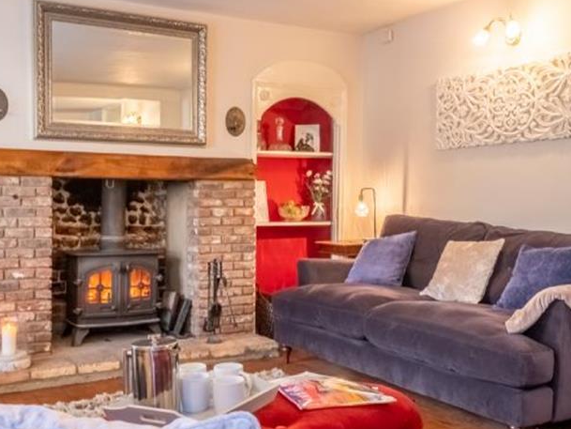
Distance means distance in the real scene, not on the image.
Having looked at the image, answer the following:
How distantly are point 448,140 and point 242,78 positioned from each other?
65.8 inches

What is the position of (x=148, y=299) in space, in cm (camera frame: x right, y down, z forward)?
(-101, 63, 497)

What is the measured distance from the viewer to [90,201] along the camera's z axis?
515 cm

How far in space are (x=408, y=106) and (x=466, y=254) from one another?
65.4 inches

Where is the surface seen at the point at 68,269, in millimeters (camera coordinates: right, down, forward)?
(-1555, 395, 4864)

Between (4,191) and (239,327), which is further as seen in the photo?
(239,327)

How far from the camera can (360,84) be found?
5798mm

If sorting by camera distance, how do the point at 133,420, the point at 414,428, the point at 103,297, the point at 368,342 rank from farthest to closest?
the point at 103,297
the point at 368,342
the point at 414,428
the point at 133,420

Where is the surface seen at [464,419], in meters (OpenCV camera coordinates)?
(0.90, 1.03, 3.37)

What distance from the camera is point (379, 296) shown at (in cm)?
392

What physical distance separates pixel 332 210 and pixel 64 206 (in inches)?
86.0

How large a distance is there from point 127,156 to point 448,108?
2326 millimetres

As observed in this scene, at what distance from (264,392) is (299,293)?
2.28 m

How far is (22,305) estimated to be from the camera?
14.4ft

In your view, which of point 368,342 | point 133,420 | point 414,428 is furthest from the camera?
point 368,342

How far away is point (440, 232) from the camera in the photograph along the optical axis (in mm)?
4430

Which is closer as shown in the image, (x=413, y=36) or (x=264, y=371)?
(x=264, y=371)

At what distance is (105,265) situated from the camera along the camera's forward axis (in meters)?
4.78

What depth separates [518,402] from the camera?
2.82m

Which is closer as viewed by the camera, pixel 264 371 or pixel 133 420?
pixel 133 420

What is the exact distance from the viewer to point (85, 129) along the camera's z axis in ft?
15.2

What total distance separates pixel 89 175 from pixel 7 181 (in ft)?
1.72

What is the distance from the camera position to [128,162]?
475 centimetres
